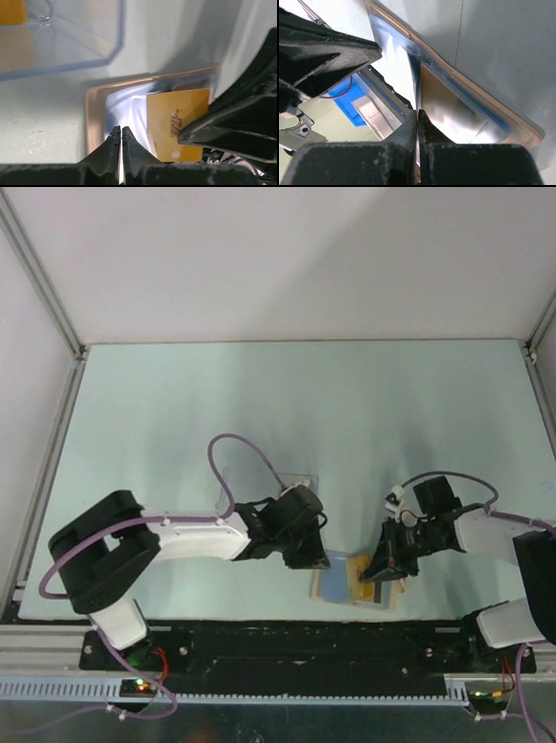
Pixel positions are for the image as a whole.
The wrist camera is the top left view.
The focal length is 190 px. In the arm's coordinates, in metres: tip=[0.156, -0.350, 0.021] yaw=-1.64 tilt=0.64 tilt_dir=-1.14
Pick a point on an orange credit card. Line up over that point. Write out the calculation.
Orange credit card: pixel (173, 111)
Going straight down, the gripper lands at: (112, 122)
Gap right in the image ≈ 0.055 m
Gap up in the image ≈ -0.001 m
Image right, in the arm's axes = (cos(yaw), sin(yaw)) = (cos(-1.64), sin(-1.64)) = (-0.069, -0.998)
Image up, in the arm's axes = (-sin(yaw), cos(yaw)) = (0.998, -0.069)
Move = gap right · image right + gap up · image up = 0.055 · (-0.069, -0.998) + (-0.001) · (0.998, -0.069) = (-0.005, -0.055) m
Target = tip + move = (0.156, -0.350) + (-0.005, -0.055) = (0.151, -0.405) m
Distance to move = √((-0.005)² + (-0.055)²) = 0.055 m
Lined up already (within 0.02 m)? 0.055 ≥ 0.02, so no
